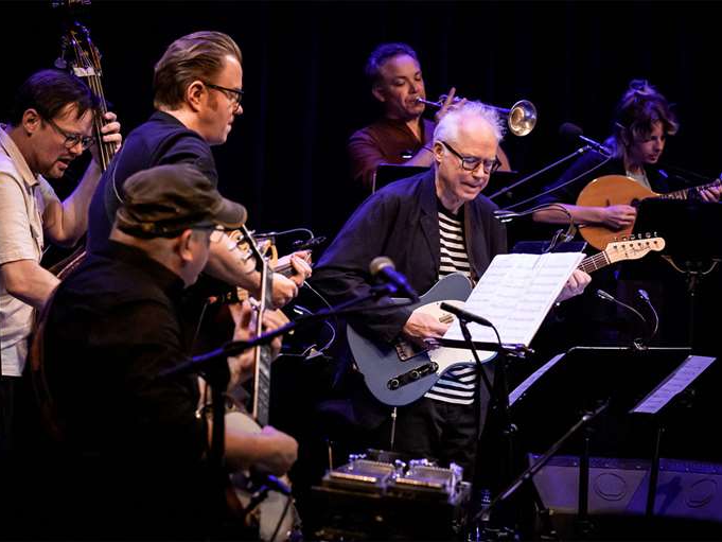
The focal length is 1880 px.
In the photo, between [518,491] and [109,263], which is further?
[518,491]

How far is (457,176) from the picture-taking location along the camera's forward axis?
9252mm

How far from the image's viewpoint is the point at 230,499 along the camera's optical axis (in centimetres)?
545

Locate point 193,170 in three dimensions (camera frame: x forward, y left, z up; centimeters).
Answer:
(570, 51, 31)

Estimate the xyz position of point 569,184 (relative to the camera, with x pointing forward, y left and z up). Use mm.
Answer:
(12335, -1370, 570)

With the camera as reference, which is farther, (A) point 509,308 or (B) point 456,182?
(B) point 456,182

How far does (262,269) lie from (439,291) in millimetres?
2746

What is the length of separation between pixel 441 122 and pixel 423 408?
61.3 inches

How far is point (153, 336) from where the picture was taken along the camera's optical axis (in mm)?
5118

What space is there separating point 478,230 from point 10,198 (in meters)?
2.68

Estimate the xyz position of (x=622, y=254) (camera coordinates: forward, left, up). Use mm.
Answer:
(11031, -1536, 99)

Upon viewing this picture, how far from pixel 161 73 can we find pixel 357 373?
228cm

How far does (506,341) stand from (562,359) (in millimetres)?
866

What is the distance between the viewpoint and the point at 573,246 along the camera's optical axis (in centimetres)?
784

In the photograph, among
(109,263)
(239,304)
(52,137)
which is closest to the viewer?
(109,263)

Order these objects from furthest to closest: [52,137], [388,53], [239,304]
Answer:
[388,53], [52,137], [239,304]

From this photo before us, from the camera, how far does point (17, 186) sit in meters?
7.94

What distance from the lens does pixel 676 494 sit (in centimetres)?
924

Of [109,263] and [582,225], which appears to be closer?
[109,263]

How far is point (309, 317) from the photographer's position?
5.51 m

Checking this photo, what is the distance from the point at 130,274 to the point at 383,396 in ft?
12.1

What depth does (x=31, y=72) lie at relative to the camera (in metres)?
11.2

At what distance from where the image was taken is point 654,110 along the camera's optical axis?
12.3 metres
